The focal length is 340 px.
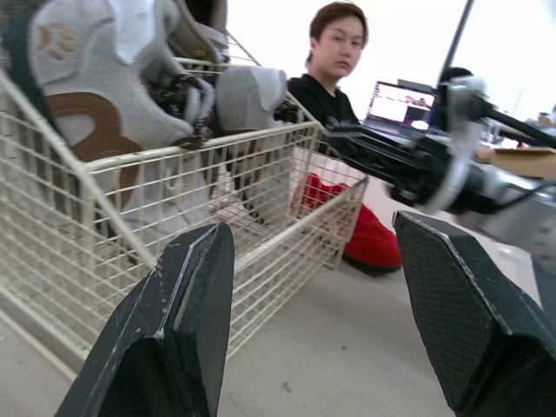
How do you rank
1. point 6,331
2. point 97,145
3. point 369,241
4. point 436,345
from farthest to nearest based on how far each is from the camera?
point 369,241
point 6,331
point 97,145
point 436,345

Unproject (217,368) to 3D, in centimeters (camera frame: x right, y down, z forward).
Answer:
(-1.3, 3.4, 7.1)

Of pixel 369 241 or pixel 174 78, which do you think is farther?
pixel 369 241

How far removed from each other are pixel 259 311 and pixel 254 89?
0.585 ft

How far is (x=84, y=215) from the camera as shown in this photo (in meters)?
0.160

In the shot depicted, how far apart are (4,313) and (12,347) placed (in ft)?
0.104

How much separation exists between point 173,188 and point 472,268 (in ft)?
0.541

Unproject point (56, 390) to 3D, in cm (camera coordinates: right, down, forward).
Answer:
(-12.8, 10.6, 19.4)

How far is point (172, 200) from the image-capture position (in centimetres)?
20.1

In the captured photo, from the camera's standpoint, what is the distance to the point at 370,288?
35.3cm

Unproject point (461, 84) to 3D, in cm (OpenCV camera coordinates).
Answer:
(13.8, -9.3, 25.8)

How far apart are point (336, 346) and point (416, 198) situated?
0.135 metres

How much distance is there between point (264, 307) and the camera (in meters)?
0.288

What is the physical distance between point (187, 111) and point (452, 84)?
203mm

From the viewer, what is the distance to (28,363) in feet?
0.669

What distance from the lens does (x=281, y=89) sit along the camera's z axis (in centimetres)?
26.0

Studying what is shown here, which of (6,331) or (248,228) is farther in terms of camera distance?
(248,228)

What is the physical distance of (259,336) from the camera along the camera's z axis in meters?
0.265

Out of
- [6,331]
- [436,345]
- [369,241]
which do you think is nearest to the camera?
[436,345]

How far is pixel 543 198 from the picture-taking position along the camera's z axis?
0.266 m

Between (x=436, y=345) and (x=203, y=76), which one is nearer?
(x=436, y=345)

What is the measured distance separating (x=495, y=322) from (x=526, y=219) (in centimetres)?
27.1

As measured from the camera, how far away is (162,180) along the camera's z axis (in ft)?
0.600
